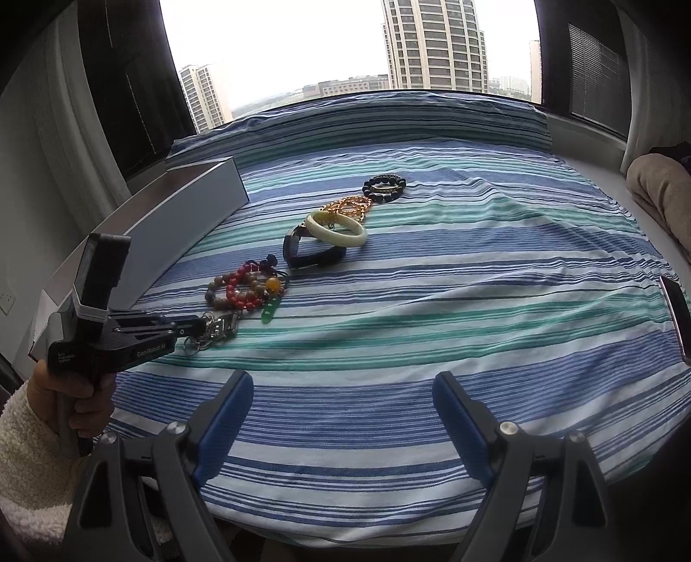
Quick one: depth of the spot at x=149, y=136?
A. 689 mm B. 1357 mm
A

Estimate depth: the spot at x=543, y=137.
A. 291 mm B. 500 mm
B

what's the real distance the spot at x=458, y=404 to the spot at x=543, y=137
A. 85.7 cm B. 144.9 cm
A

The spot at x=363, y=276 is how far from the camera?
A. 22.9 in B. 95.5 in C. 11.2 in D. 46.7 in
C

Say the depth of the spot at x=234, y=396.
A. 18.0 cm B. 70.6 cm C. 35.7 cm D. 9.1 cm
D

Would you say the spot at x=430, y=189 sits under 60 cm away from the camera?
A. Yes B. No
A

